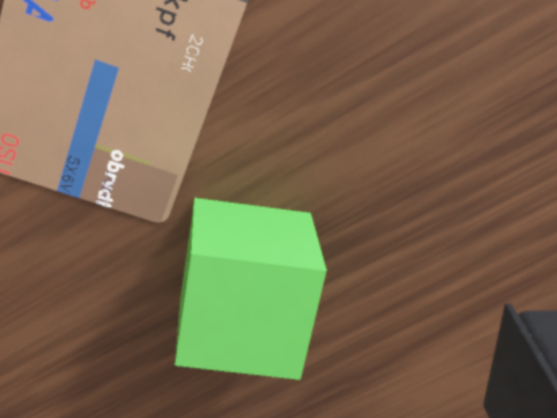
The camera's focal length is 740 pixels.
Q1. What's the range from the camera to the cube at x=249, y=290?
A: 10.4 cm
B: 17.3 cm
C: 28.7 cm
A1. B

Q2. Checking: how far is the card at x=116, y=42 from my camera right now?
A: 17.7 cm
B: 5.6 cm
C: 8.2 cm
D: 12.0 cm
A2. A

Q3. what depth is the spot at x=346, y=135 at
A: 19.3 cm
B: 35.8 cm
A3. A

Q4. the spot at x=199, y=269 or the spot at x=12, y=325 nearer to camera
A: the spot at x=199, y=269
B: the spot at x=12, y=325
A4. A

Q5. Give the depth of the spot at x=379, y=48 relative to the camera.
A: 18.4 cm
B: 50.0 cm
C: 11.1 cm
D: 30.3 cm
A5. A

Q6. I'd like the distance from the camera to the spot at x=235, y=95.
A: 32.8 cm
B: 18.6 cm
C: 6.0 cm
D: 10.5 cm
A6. B

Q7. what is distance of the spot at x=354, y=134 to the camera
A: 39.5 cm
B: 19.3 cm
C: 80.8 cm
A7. B

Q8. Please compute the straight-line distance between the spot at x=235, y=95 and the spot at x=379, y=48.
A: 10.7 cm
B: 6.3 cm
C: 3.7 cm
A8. C

